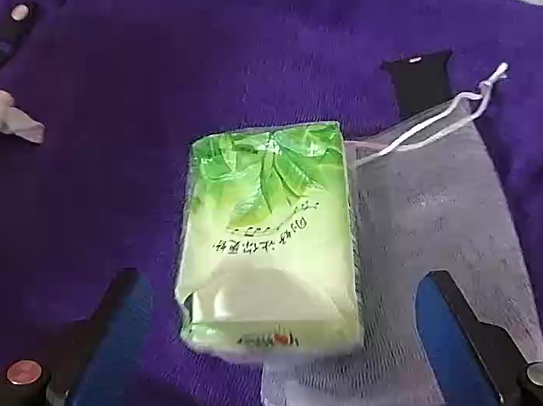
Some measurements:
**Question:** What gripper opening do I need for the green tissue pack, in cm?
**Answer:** Probably around 5.5cm.

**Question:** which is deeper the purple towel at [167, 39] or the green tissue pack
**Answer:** The purple towel, by depth.

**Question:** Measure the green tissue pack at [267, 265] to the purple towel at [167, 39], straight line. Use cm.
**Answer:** They're about 13.2cm apart.

